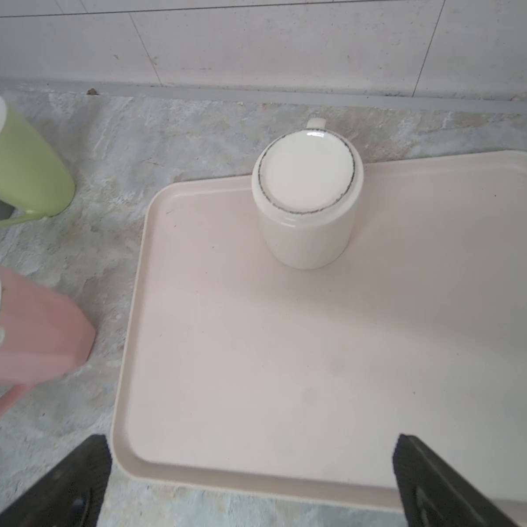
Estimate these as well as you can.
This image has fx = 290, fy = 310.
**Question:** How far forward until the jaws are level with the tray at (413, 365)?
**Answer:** 12.8 centimeters from the fingertips.

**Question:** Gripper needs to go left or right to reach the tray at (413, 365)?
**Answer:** From what I can see, right.

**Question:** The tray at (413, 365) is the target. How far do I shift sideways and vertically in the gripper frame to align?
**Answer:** Go 13.3 centimeters right and 8.1 centimeters down.

